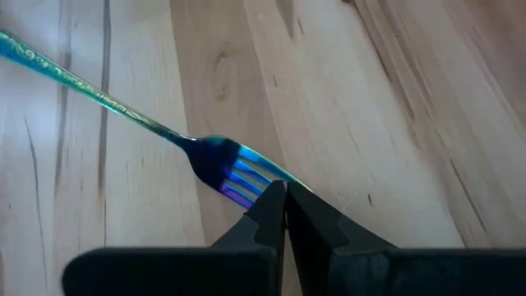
The fingertips would come level with the slim handle @ (123, 107) after a forward move of 0.05 meters.
With respect to the gripper tips, the lateral displacement of the slim handle @ (123, 107) is 0.09 meters left.
